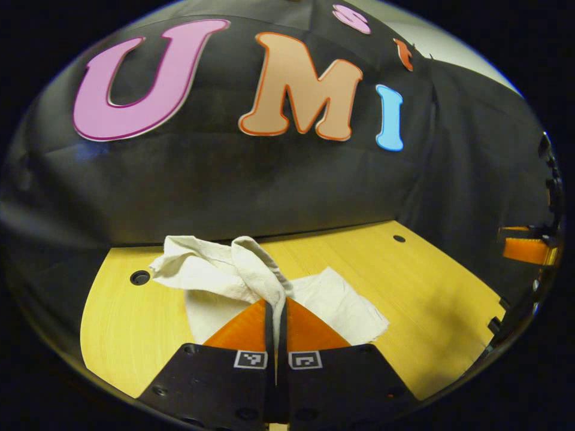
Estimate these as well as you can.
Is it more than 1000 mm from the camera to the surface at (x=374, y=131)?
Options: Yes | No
No
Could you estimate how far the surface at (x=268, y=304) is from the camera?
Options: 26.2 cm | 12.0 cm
12.0 cm
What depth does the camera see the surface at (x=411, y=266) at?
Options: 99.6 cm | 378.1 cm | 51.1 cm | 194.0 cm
51.1 cm
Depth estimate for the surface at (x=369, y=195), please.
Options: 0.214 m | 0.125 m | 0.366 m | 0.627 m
0.627 m
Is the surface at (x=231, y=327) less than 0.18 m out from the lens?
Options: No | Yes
Yes
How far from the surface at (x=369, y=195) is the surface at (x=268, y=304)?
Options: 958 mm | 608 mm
608 mm
